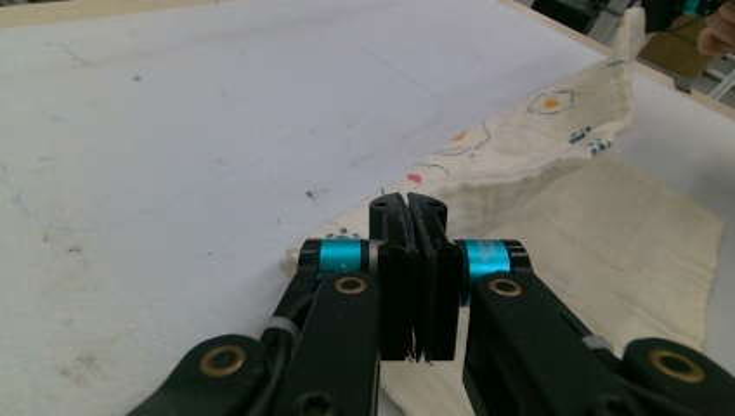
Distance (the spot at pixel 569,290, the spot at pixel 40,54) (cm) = 37
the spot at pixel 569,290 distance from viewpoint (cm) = 22
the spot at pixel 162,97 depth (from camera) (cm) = 25
